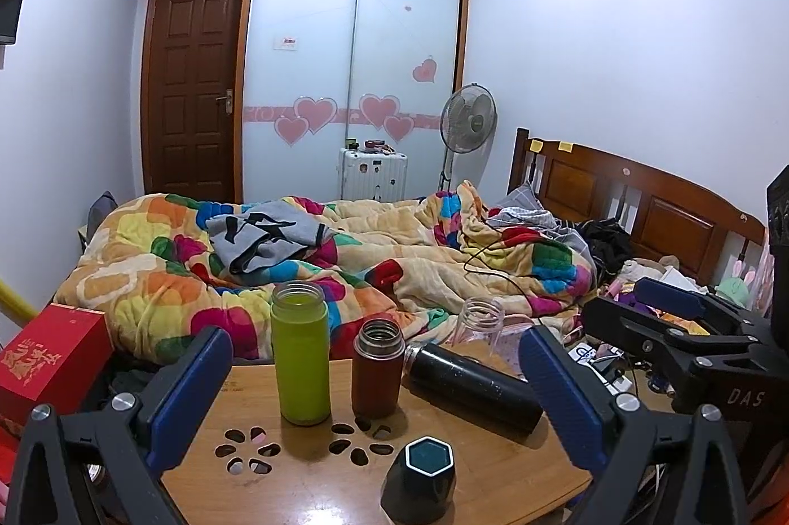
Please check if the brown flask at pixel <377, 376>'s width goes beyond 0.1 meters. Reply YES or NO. NO.
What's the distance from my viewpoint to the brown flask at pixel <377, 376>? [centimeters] Its depth is about 36.3 centimeters.
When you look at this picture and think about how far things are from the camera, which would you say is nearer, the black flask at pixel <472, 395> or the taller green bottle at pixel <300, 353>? That's the taller green bottle.
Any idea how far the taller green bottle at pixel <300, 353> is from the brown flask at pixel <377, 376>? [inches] They're about 3.6 inches apart.
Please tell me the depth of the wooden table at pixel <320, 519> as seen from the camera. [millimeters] Approximately 247 millimeters.
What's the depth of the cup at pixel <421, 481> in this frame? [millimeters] 233 millimeters.
